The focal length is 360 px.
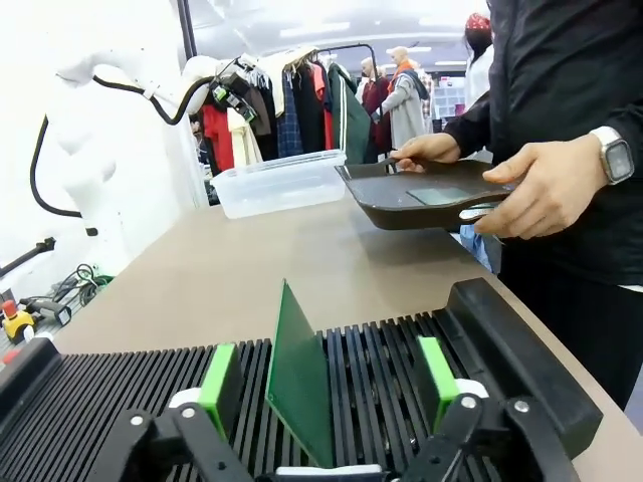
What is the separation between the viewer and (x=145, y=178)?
187.2 cm

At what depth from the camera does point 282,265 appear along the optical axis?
0.509 m

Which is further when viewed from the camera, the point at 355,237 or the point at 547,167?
the point at 355,237

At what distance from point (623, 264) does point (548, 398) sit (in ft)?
0.939

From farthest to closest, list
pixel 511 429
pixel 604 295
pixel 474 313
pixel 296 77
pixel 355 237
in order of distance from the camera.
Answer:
pixel 296 77 → pixel 355 237 → pixel 604 295 → pixel 474 313 → pixel 511 429

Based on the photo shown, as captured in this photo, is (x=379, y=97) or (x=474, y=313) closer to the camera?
(x=474, y=313)

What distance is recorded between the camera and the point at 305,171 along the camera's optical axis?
2.590 feet

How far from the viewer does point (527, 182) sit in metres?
0.290

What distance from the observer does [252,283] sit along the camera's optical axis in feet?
1.523

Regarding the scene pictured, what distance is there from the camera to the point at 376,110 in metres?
3.170

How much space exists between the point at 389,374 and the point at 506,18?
0.492 m

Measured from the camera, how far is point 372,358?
0.872 ft

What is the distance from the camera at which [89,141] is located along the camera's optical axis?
0.856 m

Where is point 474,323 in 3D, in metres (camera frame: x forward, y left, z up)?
(0.249, -0.113, -0.055)

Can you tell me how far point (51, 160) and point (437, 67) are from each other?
7.663 meters

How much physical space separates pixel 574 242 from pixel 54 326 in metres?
1.086

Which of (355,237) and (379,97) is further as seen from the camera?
(379,97)

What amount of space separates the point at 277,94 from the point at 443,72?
671.8 centimetres

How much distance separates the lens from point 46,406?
239mm

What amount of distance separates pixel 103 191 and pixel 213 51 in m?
4.934

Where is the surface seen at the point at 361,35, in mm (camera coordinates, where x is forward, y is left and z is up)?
(5310, -650, 3558)

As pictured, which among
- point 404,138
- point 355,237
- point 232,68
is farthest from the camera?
point 404,138

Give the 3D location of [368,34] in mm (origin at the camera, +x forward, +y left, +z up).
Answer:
(5300, -769, 3579)
